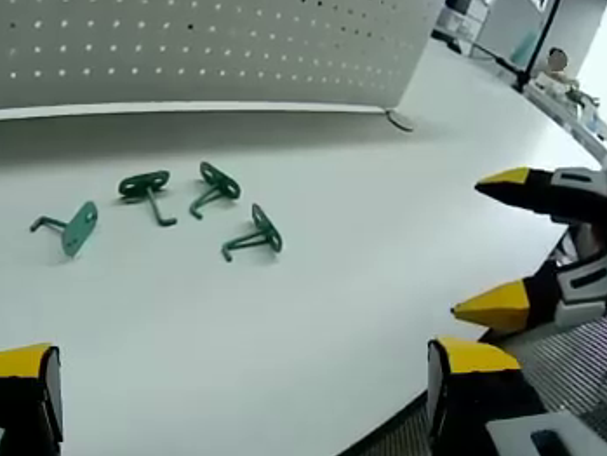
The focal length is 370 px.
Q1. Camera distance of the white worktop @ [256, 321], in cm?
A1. 24.5 cm

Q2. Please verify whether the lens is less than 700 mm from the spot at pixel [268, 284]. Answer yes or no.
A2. Yes

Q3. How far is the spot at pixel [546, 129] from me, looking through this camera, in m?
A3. 1.232 m

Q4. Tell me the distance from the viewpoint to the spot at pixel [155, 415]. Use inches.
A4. 6.9 in

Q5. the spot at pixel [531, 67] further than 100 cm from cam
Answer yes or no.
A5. Yes

